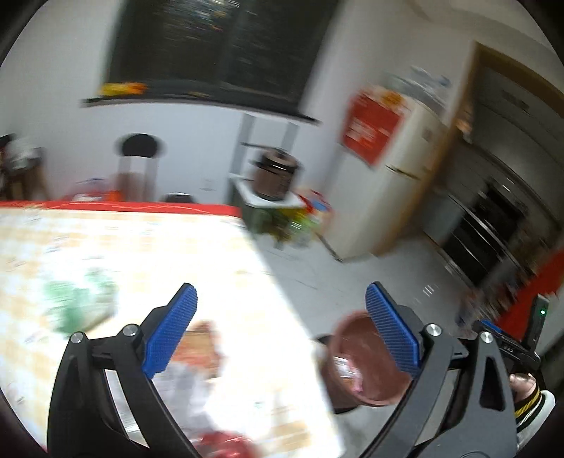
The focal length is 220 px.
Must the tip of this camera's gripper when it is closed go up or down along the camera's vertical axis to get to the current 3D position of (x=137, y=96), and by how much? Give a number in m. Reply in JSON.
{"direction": "up", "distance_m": 0.744}

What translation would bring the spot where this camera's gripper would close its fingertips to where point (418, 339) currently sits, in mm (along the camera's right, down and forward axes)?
(53, 9, -67)

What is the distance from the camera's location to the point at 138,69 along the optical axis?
792mm

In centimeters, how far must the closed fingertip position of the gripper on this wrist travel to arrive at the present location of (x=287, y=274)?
137.0

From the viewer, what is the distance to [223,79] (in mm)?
1117

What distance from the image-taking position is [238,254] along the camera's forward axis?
18.47 inches

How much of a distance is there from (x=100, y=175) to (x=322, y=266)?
67.19 inches

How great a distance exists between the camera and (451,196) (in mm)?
2311

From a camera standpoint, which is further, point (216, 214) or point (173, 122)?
point (173, 122)

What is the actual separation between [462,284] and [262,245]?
2.704m

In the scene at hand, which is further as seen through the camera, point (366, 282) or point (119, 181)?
point (366, 282)

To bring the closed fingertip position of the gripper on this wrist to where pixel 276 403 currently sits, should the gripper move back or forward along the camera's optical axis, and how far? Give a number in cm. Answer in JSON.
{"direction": "forward", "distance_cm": 10.7}

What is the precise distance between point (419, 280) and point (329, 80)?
2.021 m

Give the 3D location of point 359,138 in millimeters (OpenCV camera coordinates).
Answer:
(566, -637, 1432)

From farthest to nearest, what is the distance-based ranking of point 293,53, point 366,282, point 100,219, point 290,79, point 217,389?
point 366,282
point 290,79
point 293,53
point 100,219
point 217,389

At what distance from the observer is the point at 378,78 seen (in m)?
1.381

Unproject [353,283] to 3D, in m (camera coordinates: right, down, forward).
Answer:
(0.548, 0.446, 1.577)

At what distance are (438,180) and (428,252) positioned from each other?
1.313 metres

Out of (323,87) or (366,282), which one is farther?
(366,282)

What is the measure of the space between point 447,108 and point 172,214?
1905mm

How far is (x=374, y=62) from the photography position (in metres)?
1.266

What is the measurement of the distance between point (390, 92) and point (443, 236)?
2301mm

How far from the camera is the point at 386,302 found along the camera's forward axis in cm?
8.9

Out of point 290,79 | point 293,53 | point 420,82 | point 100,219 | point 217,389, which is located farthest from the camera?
point 290,79

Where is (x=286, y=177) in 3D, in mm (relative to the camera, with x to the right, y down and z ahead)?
(21, -271, 1200)

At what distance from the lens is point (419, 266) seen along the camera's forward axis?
6.821 feet

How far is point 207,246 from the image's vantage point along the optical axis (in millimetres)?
470
